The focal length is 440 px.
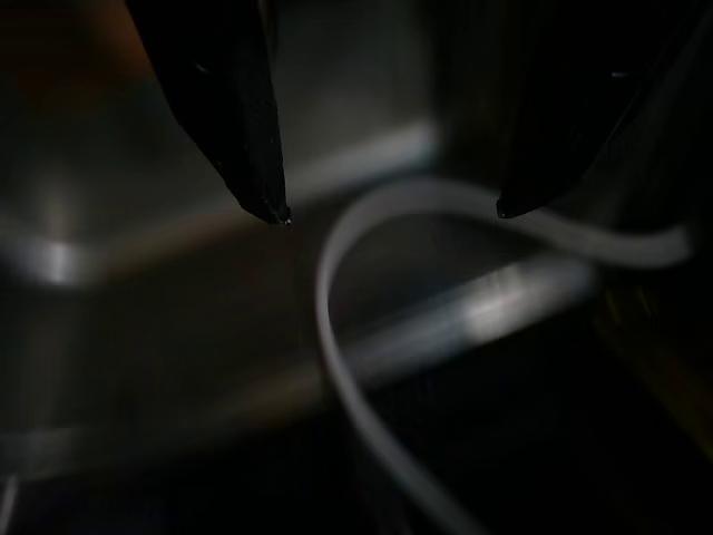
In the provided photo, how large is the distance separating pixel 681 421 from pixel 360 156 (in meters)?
0.365

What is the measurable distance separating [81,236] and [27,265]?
0.160 feet

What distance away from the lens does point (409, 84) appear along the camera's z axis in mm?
430

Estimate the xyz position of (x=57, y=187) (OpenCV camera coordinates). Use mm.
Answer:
(-247, -75, 365)

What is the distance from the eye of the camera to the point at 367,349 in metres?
0.353

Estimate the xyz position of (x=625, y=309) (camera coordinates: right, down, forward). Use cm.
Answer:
(25.0, 2.9, 39.8)

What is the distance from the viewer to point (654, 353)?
383 millimetres

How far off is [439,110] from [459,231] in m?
0.141

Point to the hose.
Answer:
[365, 214]

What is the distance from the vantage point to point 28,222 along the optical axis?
14.18 inches

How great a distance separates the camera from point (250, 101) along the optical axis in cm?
7.6

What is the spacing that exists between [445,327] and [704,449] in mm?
213

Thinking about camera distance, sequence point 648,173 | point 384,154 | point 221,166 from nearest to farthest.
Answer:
point 221,166
point 648,173
point 384,154

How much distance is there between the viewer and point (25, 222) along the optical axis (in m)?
0.359

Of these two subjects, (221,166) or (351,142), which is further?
(351,142)

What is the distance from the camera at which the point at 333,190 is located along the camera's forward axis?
0.444 m

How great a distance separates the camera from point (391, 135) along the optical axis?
456 millimetres

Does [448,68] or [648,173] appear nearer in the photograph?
[648,173]
